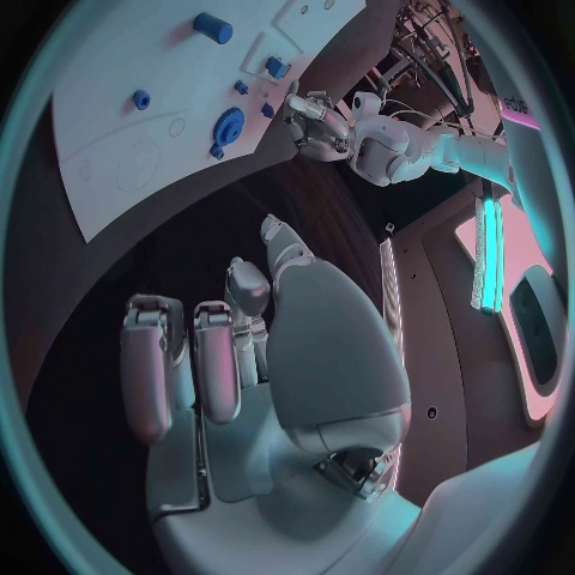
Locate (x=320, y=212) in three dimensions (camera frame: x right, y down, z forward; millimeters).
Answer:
(322, -517, 1310)

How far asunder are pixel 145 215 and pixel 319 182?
160.8 centimetres

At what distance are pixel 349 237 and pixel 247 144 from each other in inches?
59.25

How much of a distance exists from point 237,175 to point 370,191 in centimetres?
237.1

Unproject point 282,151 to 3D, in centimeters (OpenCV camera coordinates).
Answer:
(-0.4, -41.8, 53.6)

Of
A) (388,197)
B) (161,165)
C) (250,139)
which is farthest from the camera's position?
(388,197)

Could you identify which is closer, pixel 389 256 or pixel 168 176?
pixel 168 176

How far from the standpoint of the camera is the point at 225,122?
19.1cm

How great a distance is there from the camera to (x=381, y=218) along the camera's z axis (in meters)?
2.177

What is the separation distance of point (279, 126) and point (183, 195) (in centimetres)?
29.8

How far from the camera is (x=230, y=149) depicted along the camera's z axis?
0.911 ft

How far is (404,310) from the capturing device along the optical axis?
1409mm

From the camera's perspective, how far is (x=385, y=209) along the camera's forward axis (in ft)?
6.929

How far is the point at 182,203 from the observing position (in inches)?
11.17

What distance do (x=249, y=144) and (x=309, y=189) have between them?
1.110m

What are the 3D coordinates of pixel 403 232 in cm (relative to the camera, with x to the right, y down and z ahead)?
(192.3, -70.1, 210.5)

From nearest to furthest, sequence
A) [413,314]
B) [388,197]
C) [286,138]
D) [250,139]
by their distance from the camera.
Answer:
1. [250,139]
2. [286,138]
3. [413,314]
4. [388,197]

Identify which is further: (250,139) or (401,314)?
(401,314)

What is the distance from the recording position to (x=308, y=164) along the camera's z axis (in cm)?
143.7

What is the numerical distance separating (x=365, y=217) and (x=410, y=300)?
4.201 ft

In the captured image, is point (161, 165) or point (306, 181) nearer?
point (161, 165)

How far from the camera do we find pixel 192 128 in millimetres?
161

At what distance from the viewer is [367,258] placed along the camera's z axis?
1.789 m
